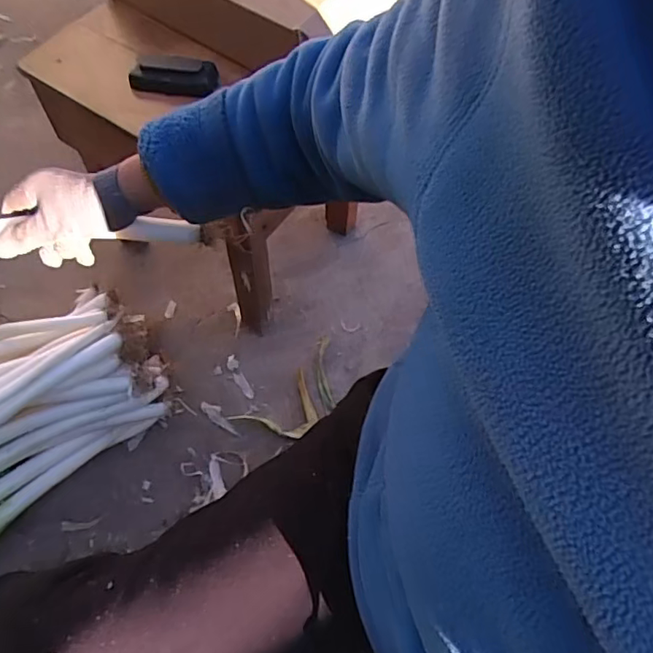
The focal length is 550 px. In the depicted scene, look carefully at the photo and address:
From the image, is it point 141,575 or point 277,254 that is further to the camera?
point 277,254

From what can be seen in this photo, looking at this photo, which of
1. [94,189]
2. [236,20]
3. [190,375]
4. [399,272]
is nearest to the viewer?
[94,189]

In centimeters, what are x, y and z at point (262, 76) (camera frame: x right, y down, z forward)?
(-5.0, -18.8, 41.1)

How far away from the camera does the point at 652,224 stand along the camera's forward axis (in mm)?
137

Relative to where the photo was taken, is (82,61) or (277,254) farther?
(277,254)

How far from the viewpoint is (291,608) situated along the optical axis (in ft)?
1.242

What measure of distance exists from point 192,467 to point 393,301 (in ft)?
1.471

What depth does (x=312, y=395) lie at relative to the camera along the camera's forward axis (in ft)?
3.054

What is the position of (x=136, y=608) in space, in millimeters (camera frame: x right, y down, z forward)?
(-131, 192, 366)

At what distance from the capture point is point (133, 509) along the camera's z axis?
81.1cm

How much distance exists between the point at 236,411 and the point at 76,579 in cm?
48.3

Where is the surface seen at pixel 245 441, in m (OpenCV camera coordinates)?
(-0.131, 0.182, 0.862)

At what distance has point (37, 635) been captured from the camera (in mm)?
356

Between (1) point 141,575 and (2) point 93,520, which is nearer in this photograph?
(1) point 141,575

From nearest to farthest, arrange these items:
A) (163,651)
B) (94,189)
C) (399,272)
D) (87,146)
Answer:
1. (163,651)
2. (94,189)
3. (87,146)
4. (399,272)

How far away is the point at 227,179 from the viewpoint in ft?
1.373

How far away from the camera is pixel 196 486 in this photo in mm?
833

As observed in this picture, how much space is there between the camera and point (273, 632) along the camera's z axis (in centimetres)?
37.6

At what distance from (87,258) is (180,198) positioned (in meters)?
0.154

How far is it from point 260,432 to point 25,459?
1.138ft

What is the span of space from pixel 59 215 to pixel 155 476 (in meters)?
0.499

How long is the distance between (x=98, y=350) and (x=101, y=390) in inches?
2.62

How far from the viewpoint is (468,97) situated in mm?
209
